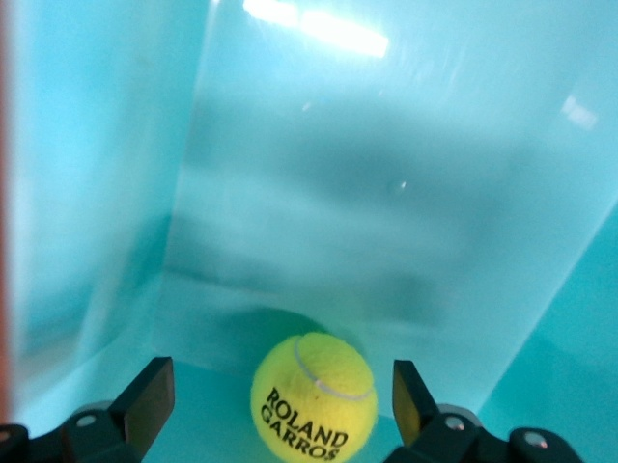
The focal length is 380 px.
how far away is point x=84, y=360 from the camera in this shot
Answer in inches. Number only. 6.4
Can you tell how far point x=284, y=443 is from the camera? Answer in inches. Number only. 7.1
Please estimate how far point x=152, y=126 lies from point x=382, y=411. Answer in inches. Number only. 9.1
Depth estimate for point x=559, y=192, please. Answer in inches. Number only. 7.8
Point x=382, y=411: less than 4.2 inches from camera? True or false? False.
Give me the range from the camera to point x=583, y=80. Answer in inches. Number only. 7.0
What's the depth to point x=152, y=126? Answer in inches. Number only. 6.1
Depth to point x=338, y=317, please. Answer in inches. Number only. 9.2
